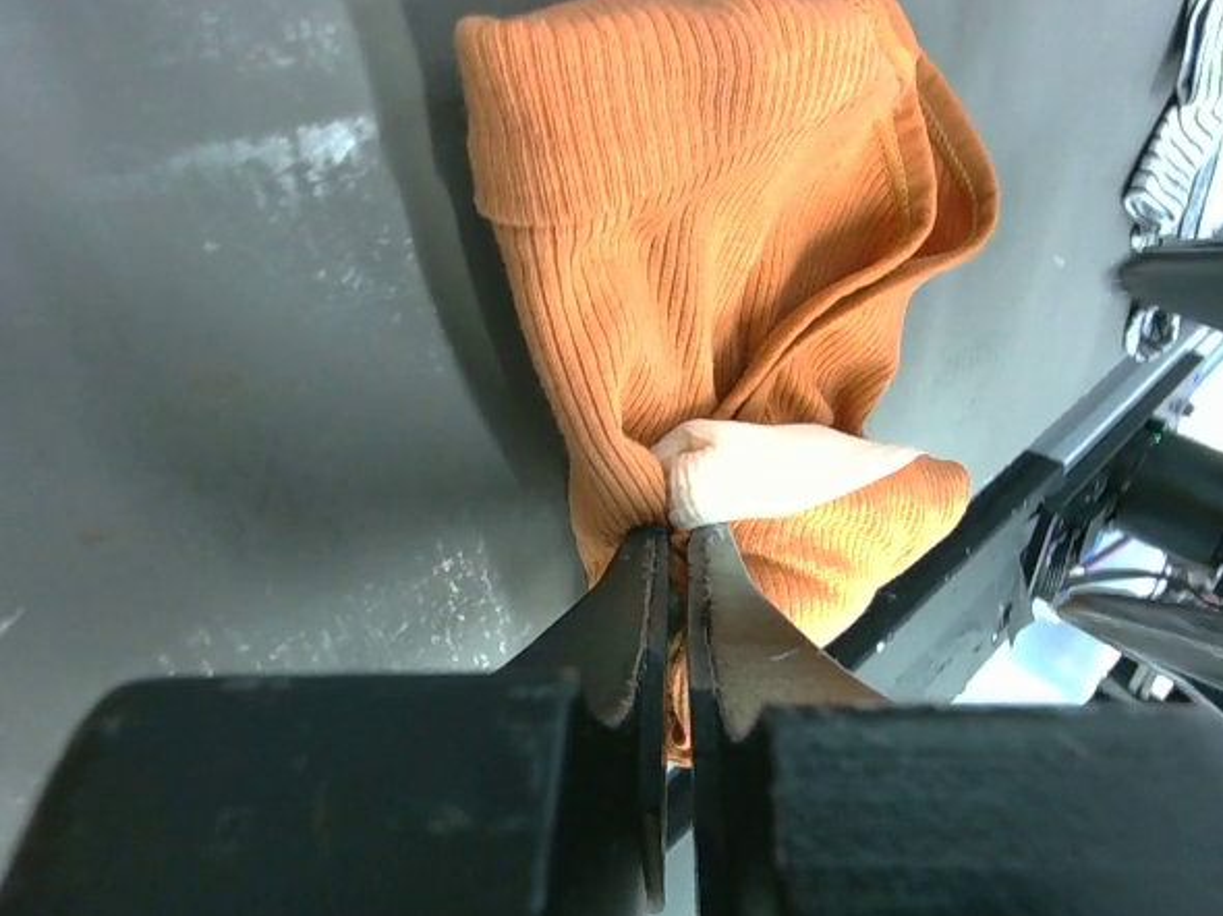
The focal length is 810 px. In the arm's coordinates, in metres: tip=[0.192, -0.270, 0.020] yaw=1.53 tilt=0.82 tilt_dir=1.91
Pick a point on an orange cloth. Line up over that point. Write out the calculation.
Orange cloth: pixel (726, 179)
Where the gripper would land: (633, 503)
Gap right in the image ≈ 0.000 m
Gap up in the image ≈ 0.068 m
Image right, in the arm's axes = (cos(yaw), sin(yaw)) = (cos(1.53), sin(1.53)) = (0.041, 0.999)
Image up, in the arm's axes = (-sin(yaw), cos(yaw)) = (-0.999, 0.041)
Move = gap right × image right + gap up × image up = 0.000 × (0.041, 0.999) + 0.068 × (-0.999, 0.041) = (-0.068, 0.003) m
Goal = tip + move = (0.192, -0.270) + (-0.068, 0.003) = (0.124, -0.267) m
Length of the move = √((-0.068)² + 0.003²) = 0.068 m
Lined up before moving (within 0.02 m)? 0.068 ≥ 0.02, so no
